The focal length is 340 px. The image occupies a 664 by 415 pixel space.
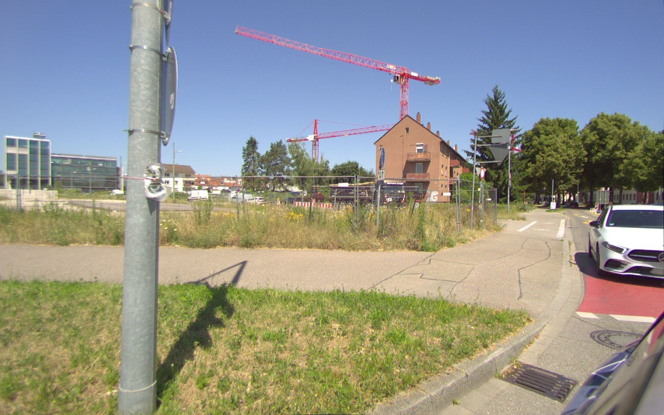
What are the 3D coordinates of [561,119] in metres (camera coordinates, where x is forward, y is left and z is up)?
(70.17, -47.85, 16.60)

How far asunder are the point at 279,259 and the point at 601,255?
6.89 m

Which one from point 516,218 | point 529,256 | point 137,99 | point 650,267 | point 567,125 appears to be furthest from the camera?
point 567,125

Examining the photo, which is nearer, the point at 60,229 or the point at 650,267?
the point at 650,267

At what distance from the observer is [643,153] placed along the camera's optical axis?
45.7 meters

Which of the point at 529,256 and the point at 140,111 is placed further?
the point at 529,256

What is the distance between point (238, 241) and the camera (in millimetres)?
9396

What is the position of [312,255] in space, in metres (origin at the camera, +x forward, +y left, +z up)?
(8.26, 0.35, -1.19)

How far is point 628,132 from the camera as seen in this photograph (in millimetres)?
53964

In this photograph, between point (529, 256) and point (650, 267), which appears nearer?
point (650, 267)

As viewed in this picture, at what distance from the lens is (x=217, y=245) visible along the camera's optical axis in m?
9.24

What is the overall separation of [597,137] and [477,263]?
70552 millimetres

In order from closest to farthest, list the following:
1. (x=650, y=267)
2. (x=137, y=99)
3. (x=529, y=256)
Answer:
(x=137, y=99) → (x=650, y=267) → (x=529, y=256)

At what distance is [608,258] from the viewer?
6800mm

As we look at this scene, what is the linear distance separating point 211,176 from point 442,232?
7.21 metres

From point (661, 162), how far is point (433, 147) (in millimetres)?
24376

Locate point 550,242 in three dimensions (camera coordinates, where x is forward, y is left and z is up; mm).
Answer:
(11152, -7223, -1235)

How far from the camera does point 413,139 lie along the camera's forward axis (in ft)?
162

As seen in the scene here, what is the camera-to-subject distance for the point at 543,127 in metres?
69.4

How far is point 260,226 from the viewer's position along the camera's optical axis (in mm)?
9887

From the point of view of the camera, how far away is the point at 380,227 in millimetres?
9960

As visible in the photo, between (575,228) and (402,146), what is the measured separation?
3284cm

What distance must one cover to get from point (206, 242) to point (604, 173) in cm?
7614
